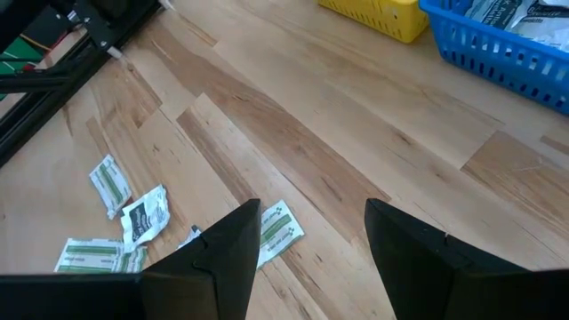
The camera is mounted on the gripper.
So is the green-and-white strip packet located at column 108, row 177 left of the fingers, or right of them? left
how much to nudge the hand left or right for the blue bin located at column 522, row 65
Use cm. 12.4 cm right
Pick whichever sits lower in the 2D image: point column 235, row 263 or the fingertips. point column 235, row 263
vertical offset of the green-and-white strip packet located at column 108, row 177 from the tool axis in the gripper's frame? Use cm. 8.0 cm down
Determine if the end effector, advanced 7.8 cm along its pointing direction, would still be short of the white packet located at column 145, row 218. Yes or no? yes
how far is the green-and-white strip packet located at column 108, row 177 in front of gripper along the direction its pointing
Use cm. approx. 20.8 cm
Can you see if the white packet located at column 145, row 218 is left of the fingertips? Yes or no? yes
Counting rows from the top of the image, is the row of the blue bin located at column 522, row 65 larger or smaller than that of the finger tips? smaller
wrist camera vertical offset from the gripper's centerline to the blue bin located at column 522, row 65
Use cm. 4.9 cm up
